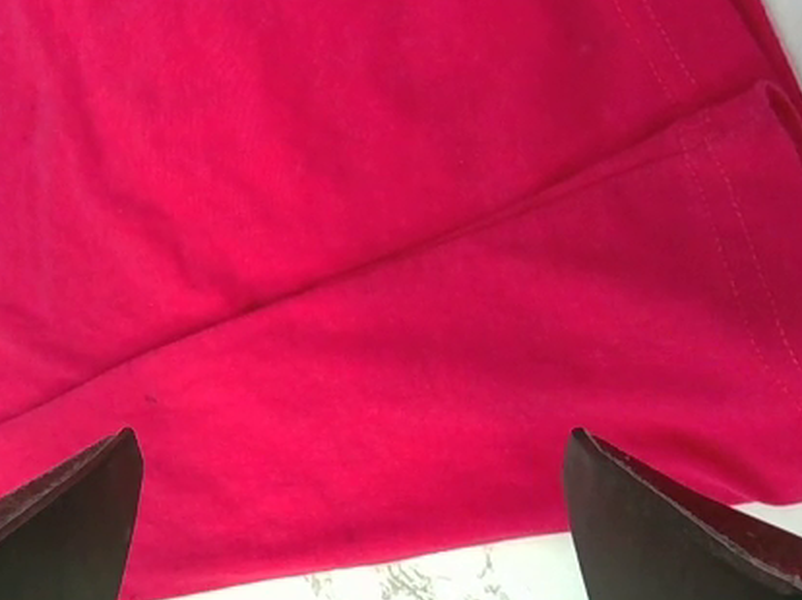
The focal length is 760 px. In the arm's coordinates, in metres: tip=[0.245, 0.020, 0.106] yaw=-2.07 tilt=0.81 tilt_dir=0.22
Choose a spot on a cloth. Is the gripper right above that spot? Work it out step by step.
Cloth: pixel (359, 190)
Where the gripper would land: (530, 345)
Error right in the image ≈ -0.060 m
Error up in the image ≈ 0.041 m
Image right, in the arm's axes = (cos(yaw), sin(yaw)) = (cos(-2.07), sin(-2.07)) = (-0.479, -0.878)
Image up, in the arm's axes = (-sin(yaw), cos(yaw)) = (0.878, -0.479)
Move = error right * image right + error up * image up = -0.060 * (-0.479, -0.878) + 0.041 * (0.878, -0.479) = (0.065, 0.033) m
Target = tip + move = (0.245, 0.020) + (0.065, 0.033) = (0.310, 0.053) m
Length of the move = sqrt(0.065^2 + 0.033^2) = 0.073 m
Lined up (within 0.02 m)? 0.073 >= 0.02, so no
